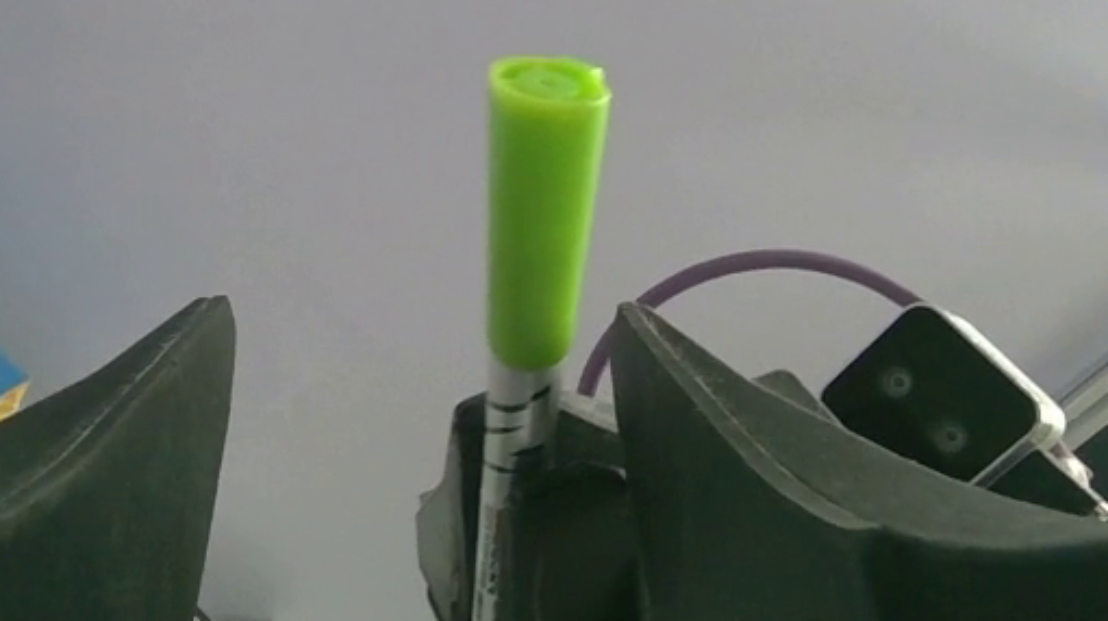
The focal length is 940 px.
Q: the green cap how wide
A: approx. 0.011 meters
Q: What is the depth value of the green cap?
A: approx. 0.093 meters
